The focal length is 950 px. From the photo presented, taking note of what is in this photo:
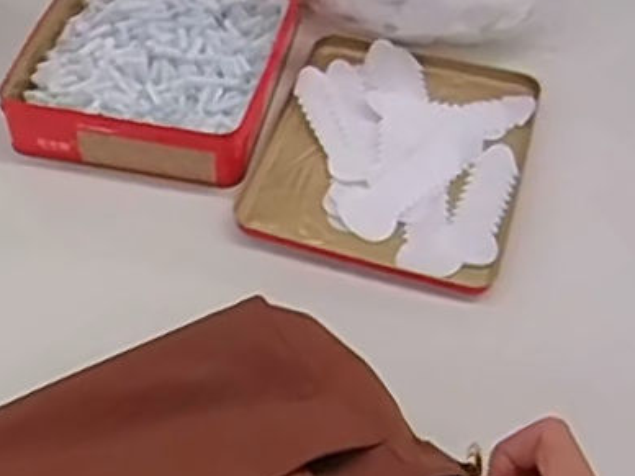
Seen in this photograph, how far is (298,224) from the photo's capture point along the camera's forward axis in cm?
71.3

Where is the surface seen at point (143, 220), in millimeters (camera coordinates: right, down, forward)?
(-132, -14, 714)

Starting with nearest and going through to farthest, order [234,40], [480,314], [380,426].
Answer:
[380,426]
[480,314]
[234,40]

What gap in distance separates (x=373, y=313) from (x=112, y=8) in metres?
0.379

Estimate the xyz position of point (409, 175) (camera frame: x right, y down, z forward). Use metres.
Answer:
(0.073, -0.049, 0.754)

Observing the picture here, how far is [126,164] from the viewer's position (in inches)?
29.10

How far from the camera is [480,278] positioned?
2.262 ft

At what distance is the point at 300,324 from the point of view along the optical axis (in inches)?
22.79

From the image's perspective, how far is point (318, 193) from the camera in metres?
0.737

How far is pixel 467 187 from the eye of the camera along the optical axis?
2.457ft

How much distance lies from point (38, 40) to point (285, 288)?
0.323m

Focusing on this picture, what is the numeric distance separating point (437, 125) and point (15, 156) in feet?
1.138

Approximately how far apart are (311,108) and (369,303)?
0.636 ft

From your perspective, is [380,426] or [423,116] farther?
[423,116]

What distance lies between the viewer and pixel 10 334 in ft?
2.214

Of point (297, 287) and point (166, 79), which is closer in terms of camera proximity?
point (297, 287)

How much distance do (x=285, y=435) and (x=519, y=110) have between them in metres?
0.416

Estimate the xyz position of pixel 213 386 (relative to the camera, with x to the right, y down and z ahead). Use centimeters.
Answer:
(-5.8, 8.3, 53.0)

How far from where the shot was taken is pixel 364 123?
78.5 centimetres

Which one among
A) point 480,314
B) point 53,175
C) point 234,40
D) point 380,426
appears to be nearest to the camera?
point 380,426

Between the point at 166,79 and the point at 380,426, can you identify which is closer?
the point at 380,426

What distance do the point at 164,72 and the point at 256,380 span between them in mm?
358

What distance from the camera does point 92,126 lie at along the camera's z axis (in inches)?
28.81
